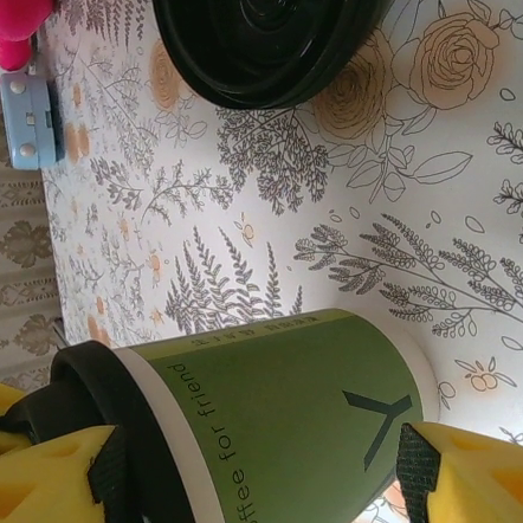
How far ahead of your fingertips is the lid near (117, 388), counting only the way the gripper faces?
1.1 centimetres
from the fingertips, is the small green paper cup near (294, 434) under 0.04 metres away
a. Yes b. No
a.
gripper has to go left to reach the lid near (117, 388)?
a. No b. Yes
b.
